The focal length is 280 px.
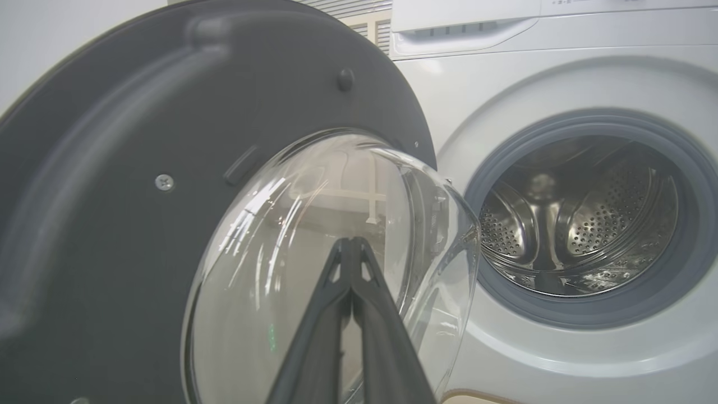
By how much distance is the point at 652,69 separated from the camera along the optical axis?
29.4 centimetres

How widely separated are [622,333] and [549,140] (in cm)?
31.5

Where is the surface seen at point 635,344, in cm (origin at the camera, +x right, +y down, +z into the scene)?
(41.5, 22.3, 38.8)

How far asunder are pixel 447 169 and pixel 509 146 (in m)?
0.088

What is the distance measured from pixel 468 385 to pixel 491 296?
0.627 ft

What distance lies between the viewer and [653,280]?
14.40 inches

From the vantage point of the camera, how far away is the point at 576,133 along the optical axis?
1.137ft

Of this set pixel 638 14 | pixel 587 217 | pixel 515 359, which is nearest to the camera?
pixel 638 14

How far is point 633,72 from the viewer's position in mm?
302

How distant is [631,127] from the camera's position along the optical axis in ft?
1.055

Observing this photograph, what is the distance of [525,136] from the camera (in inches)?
14.52

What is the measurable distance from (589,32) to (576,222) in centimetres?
42.7

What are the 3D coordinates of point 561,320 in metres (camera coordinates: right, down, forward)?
(0.324, 0.198, 0.426)

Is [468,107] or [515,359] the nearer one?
[468,107]

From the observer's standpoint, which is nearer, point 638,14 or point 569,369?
point 638,14

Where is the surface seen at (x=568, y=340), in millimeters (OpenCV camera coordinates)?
(338, 232, 429)

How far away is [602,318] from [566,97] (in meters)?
0.331

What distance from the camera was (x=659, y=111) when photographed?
1.003 feet

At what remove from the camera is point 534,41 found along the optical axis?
0.332 metres

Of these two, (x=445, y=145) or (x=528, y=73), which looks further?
(x=445, y=145)

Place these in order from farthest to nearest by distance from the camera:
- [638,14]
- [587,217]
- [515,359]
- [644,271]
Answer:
[587,217], [515,359], [644,271], [638,14]

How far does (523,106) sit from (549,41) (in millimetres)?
78

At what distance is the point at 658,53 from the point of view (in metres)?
0.285
